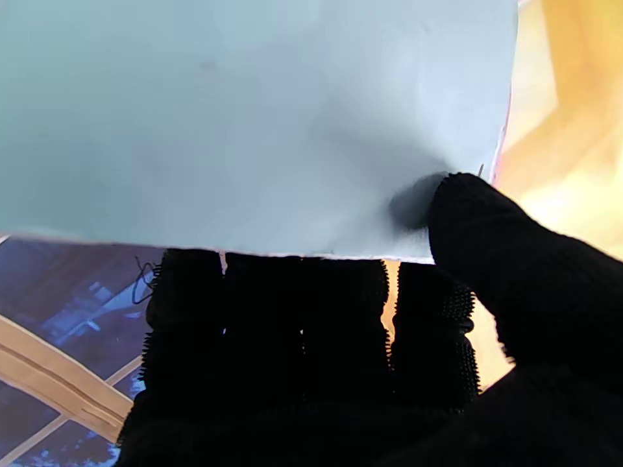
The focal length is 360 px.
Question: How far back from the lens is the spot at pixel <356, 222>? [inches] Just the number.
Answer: 3.6

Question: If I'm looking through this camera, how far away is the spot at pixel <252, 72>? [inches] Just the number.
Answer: 2.9

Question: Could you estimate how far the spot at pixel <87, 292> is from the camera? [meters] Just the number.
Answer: 0.447

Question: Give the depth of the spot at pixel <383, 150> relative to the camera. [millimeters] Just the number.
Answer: 89

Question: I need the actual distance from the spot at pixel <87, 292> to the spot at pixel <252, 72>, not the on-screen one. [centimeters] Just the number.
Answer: 46.5

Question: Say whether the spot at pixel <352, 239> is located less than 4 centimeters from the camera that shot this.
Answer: No

